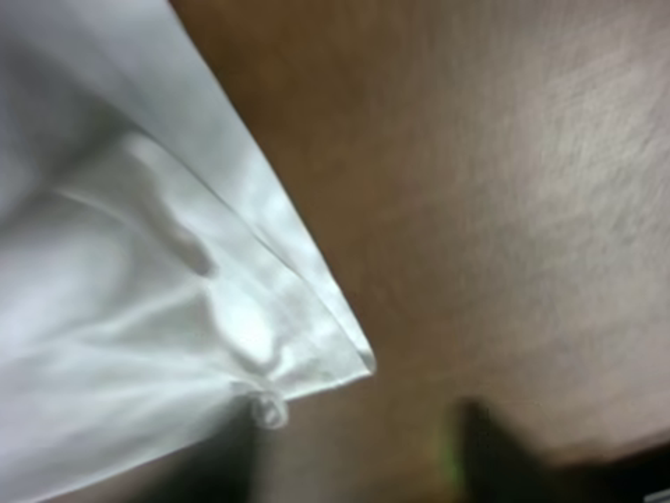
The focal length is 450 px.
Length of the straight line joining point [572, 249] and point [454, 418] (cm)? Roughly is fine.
Looks like 10 centimetres.
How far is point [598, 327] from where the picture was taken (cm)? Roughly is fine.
It's 18 centimetres away.
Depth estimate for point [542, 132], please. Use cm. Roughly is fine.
Estimated at 13 centimetres.
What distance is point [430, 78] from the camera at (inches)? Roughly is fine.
5 inches or so.
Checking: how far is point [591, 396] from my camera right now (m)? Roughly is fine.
About 0.21 metres from the camera.
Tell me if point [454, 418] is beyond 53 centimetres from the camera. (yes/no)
no
